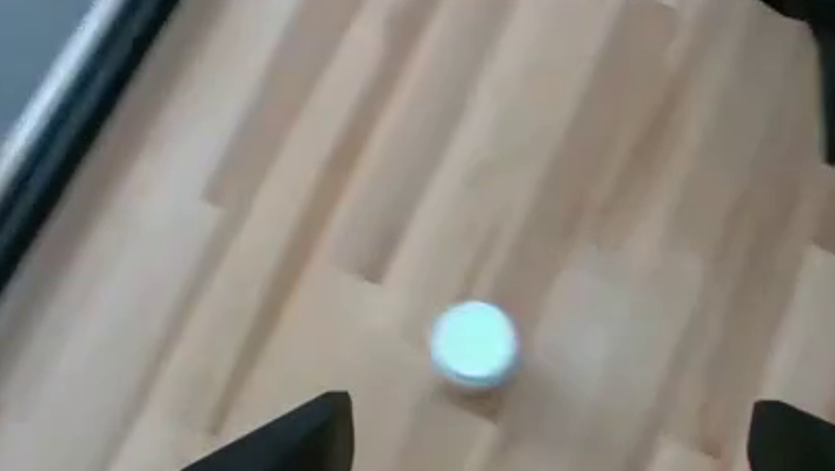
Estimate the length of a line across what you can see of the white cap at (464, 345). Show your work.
Real size ≈ 3.9 cm
Opposite edges: (432, 345), (516, 345)
Size in the image = 516 − 432 = 84 px
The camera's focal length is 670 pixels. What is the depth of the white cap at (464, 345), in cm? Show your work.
Distance = focal length × real size ÷ size in the image = 670 × 3.9 ÷ 84 = 31.1 cm
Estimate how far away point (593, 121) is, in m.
0.411
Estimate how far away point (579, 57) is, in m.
0.418
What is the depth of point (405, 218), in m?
0.390
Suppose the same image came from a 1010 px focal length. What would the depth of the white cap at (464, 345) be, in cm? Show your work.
Distance = focal length × real size ÷ size in the image = 1010 × 3.9 ÷ 84 = 46.9 cm
